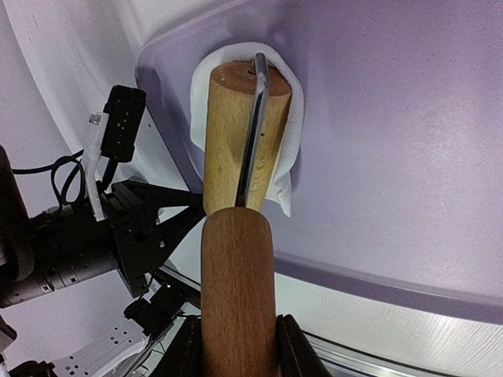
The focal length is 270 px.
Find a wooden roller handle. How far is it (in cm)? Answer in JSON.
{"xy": [238, 322], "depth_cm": 7.4}
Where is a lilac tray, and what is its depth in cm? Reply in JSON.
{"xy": [395, 223], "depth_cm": 13.1}
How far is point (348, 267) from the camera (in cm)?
17.9
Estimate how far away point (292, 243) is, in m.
0.195
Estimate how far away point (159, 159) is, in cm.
23.7
